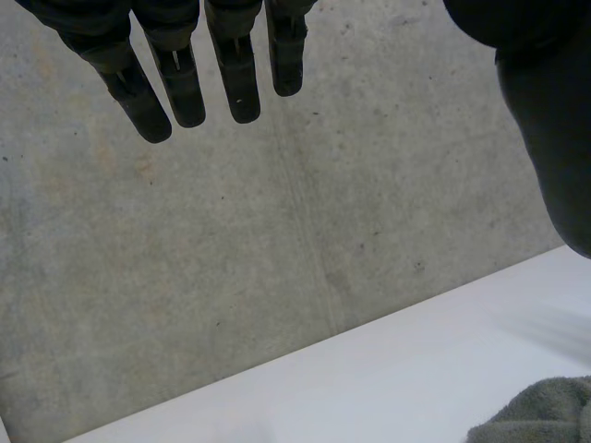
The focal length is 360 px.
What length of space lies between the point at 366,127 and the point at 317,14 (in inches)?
9.07

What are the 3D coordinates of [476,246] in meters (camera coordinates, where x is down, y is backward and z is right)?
(0.049, -0.785, 0.393)

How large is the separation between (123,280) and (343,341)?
1.326ft

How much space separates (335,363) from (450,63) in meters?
0.64

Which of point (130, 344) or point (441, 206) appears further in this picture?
point (441, 206)

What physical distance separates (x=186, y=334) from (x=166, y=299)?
7.2 centimetres

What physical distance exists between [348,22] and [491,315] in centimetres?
59.8

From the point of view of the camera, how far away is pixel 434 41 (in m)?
0.74

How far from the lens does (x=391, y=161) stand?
2.382 ft

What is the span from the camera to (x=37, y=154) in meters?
0.57

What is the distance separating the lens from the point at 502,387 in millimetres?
439

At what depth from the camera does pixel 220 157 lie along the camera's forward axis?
2.109 feet

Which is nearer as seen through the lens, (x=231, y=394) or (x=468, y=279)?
(x=231, y=394)

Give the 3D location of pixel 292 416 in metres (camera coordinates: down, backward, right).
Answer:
(0.269, -0.503, -0.006)

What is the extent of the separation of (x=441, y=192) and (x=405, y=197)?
0.280 ft

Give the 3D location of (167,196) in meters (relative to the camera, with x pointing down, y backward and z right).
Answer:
(-0.049, -0.623, -0.222)

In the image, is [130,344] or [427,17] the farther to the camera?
[427,17]

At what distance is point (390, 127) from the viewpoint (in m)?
0.72

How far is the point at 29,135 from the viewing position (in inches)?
22.42

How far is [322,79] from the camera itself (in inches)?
26.95

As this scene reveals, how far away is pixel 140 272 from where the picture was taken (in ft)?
2.02
